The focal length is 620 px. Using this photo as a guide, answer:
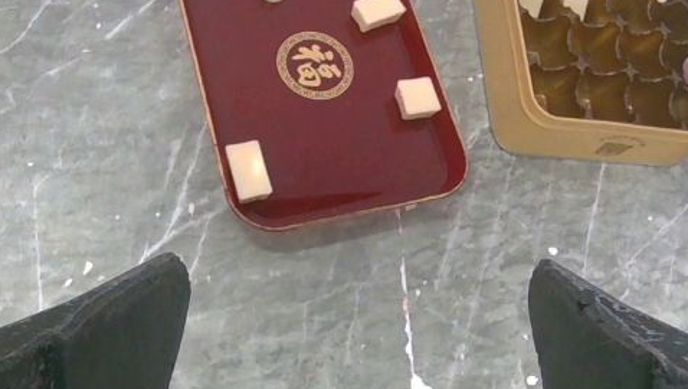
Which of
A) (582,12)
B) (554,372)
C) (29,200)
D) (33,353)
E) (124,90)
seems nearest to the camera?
(33,353)

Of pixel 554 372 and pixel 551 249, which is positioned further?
pixel 551 249

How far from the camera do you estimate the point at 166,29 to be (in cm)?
43.0

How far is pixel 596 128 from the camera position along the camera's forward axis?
1.408ft

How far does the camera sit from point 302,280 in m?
0.393

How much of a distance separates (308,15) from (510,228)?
214 mm

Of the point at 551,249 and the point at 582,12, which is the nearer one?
the point at 551,249

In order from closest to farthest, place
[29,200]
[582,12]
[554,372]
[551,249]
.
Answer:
[554,372], [29,200], [551,249], [582,12]

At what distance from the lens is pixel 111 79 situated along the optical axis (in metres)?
0.407

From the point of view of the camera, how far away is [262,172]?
1.284 ft

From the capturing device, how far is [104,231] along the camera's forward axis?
1.228 feet

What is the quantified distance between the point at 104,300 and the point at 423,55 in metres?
0.379

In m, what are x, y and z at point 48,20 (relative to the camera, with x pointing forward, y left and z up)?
(0.411, 0.190, 0.112)

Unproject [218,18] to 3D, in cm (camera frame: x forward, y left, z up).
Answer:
(44.0, 8.7, 12.3)

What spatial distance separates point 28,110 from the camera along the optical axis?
0.388 metres

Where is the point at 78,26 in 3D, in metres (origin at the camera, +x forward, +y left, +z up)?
(0.414, 0.173, 0.109)

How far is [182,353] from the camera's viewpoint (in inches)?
14.19

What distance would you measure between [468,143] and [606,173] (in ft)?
0.394

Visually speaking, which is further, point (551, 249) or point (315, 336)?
point (551, 249)

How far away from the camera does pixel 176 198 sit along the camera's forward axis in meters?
0.391

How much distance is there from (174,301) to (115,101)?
29.5cm

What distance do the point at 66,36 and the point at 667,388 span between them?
1.376 feet

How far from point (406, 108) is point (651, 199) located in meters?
0.219
